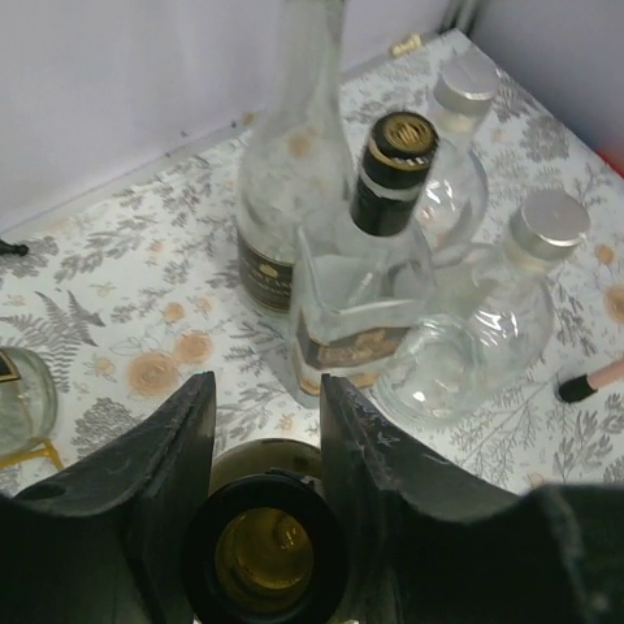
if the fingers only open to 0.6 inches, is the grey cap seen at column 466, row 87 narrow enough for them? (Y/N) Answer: N.
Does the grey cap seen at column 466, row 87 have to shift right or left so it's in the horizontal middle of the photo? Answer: left
